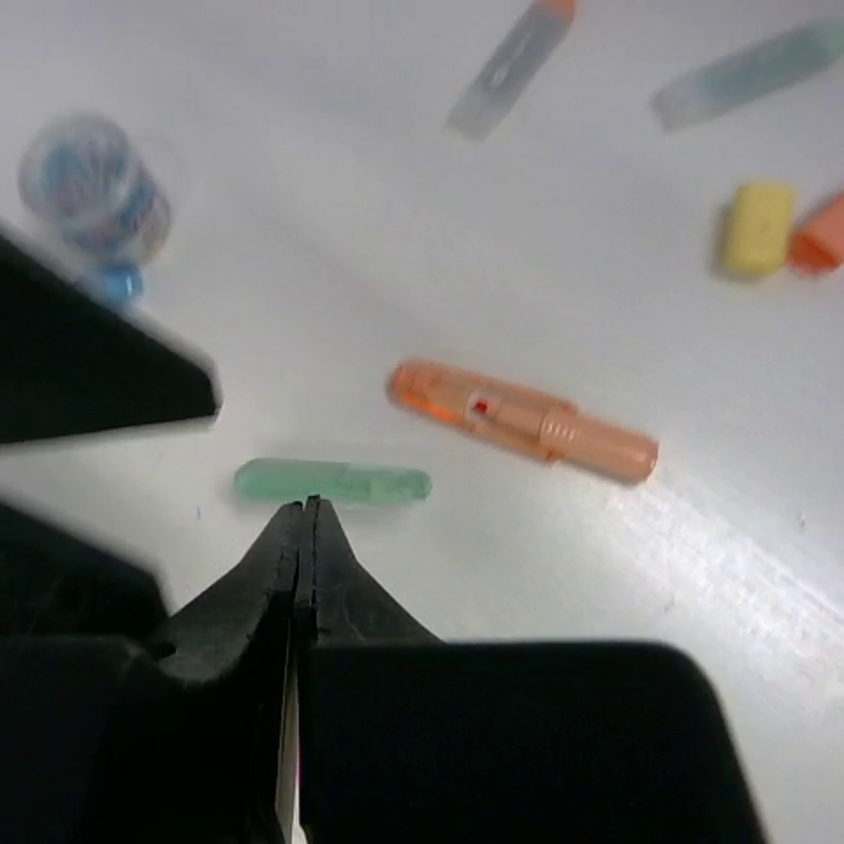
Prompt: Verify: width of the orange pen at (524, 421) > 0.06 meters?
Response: no

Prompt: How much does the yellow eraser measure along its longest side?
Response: approx. 0.043 meters

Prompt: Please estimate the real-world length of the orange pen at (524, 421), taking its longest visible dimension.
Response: approx. 0.119 meters

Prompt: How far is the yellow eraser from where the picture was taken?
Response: approx. 0.302 meters

